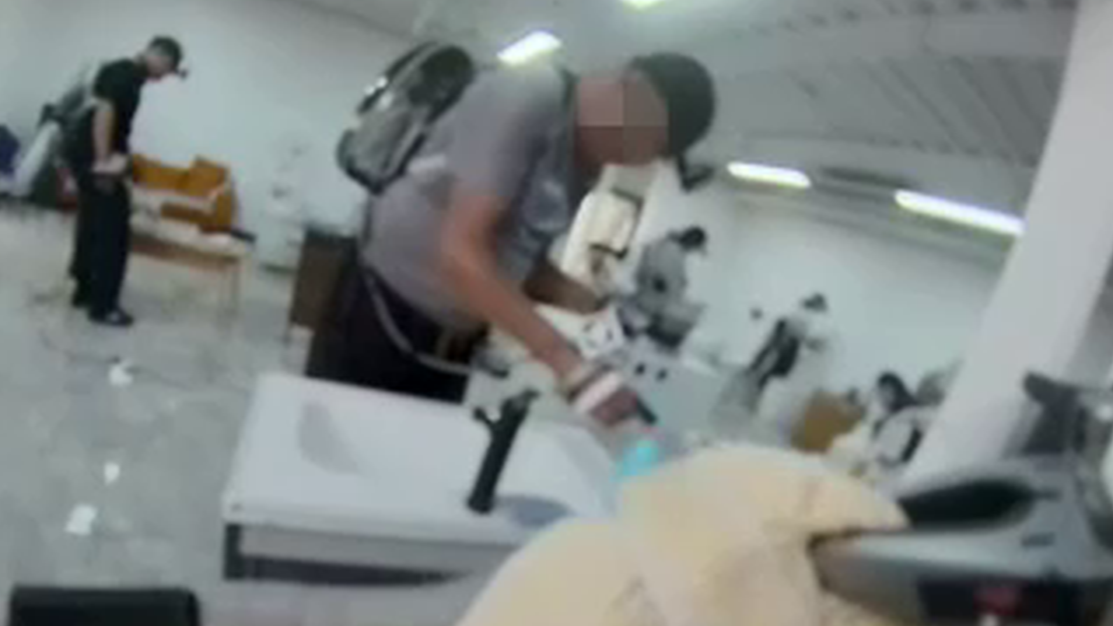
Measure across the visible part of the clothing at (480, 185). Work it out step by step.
Actual size ~ 33.1 cm
Opposite edges: (423, 137), (552, 245)
Apparent size = sqrt((552 - 423)**2 + (245 - 137)**2) = 168 px
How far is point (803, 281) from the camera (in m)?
5.215
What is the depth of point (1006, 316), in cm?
124.9
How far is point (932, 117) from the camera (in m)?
2.946
